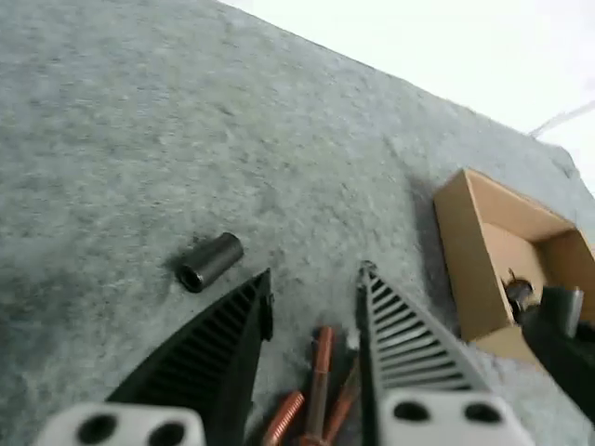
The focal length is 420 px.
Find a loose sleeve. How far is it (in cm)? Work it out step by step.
Position in the image: (209, 261)
Endpoints: (178, 282), (240, 241)
Apparent size = sqrt((240 - 178)**2 + (282 - 241)**2) = 74 px
Physical size ~ 3.6 cm
Distance = focal length * physical size / apparent size = 420 * 3.6 / 74 = 20.4 cm
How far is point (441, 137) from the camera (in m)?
0.45
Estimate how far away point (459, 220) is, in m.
0.33
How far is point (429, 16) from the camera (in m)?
0.45
